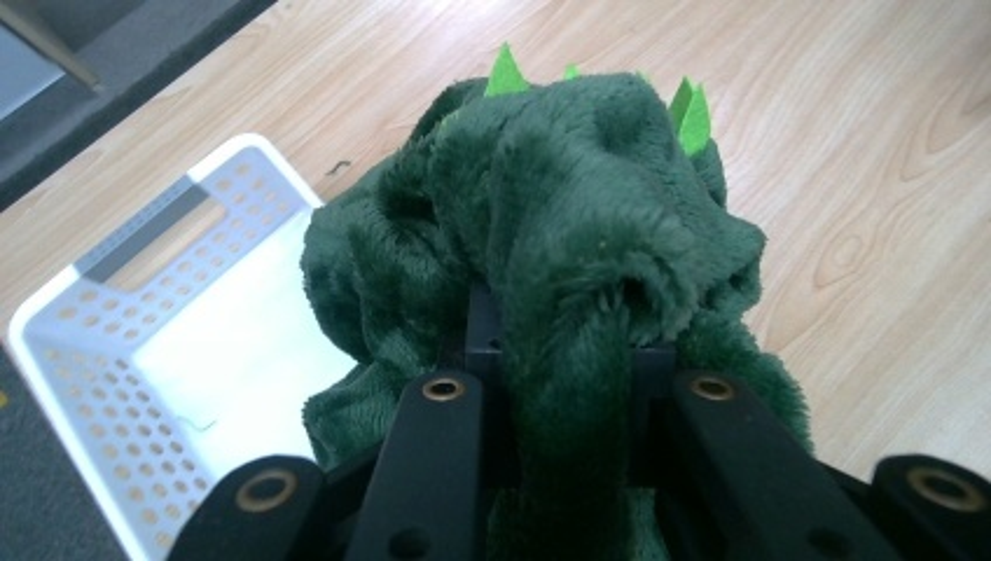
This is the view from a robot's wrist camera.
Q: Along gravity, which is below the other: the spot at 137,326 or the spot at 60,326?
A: the spot at 137,326
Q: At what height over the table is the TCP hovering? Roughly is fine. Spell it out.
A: twenty centimetres
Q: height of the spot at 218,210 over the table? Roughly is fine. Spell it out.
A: four centimetres
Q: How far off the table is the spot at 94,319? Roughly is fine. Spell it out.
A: five centimetres
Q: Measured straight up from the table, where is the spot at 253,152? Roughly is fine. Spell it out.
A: seven centimetres
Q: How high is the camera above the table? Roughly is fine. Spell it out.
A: thirty-one centimetres
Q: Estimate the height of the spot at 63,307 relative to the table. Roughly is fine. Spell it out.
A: seven centimetres
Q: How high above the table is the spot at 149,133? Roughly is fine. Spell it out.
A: zero centimetres
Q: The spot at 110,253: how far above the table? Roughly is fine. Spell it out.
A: seven centimetres
